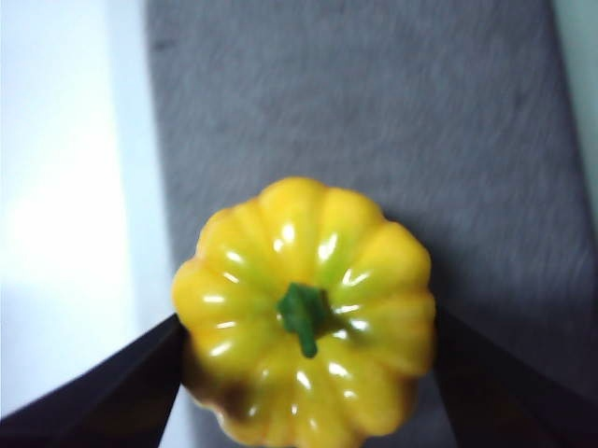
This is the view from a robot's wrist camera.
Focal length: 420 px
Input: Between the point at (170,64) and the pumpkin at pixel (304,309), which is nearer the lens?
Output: The pumpkin at pixel (304,309)
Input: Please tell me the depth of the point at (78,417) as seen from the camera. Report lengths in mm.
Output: Roughly 73 millimetres
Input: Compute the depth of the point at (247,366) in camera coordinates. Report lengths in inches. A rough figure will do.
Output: Roughly 4 inches
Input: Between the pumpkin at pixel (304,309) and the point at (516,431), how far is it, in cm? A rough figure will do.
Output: Roughly 5 centimetres
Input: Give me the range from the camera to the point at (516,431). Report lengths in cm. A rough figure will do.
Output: Roughly 8 centimetres
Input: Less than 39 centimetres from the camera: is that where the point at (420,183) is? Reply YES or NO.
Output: YES
